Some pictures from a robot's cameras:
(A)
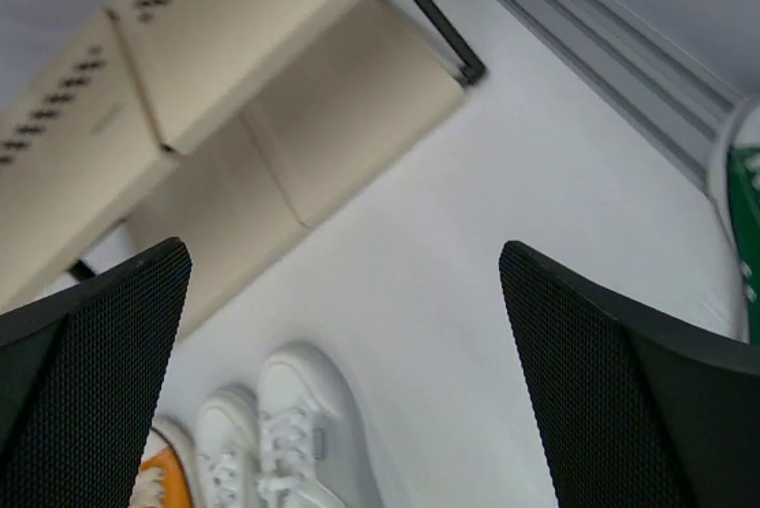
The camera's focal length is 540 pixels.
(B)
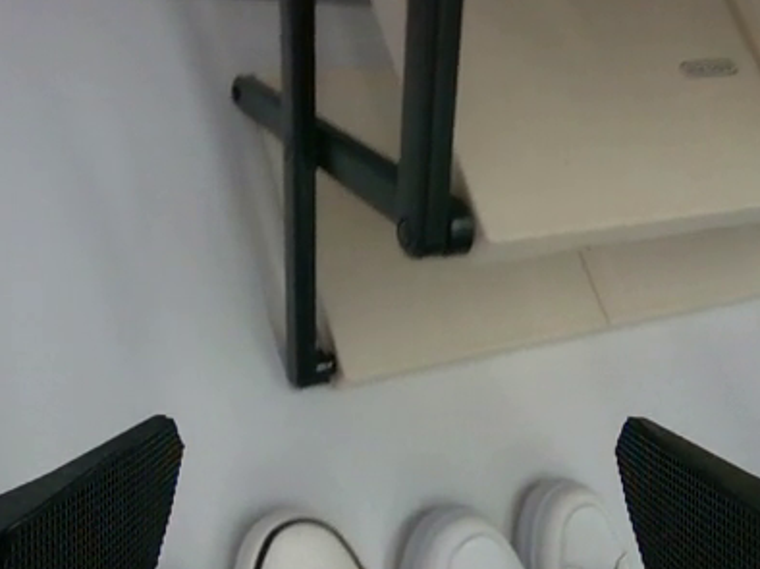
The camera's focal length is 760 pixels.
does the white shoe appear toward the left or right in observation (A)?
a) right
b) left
b

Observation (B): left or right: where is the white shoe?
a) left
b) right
b

